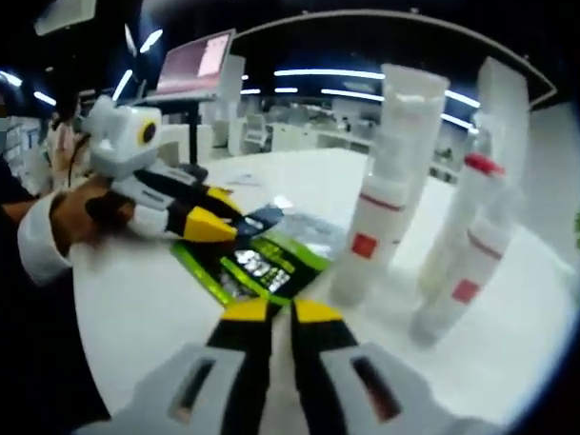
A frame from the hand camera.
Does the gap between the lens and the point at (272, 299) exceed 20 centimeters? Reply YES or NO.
NO
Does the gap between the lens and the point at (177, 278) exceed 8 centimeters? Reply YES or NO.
YES
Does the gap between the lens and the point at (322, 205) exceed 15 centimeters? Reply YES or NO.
YES
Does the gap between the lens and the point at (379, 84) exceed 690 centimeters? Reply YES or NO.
NO
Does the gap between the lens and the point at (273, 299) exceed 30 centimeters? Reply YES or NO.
NO
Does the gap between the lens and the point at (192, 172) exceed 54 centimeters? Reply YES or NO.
NO
